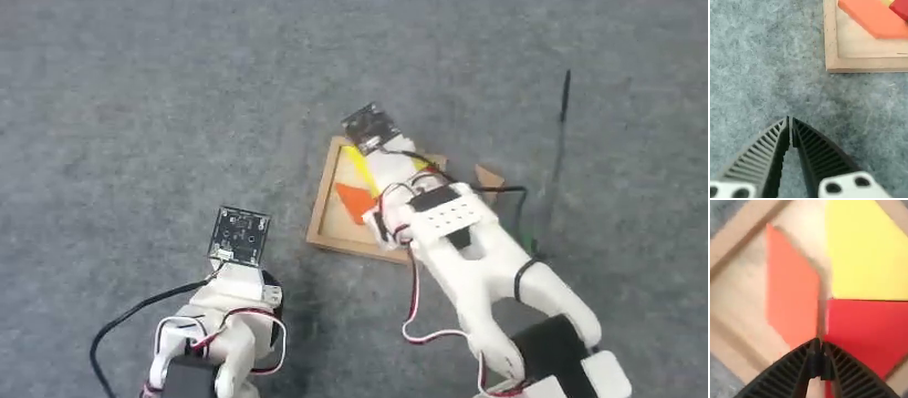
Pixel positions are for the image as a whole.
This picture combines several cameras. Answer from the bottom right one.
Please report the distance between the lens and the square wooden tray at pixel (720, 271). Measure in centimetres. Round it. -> That's 14 cm.
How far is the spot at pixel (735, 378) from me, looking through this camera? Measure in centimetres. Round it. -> 14 cm, roughly.
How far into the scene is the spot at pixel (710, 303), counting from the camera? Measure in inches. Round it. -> 5 in.
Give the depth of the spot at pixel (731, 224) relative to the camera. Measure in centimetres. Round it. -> 13 cm.
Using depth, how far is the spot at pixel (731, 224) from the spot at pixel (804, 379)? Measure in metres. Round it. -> I get 0.08 m.
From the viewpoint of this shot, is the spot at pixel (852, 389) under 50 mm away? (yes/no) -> No
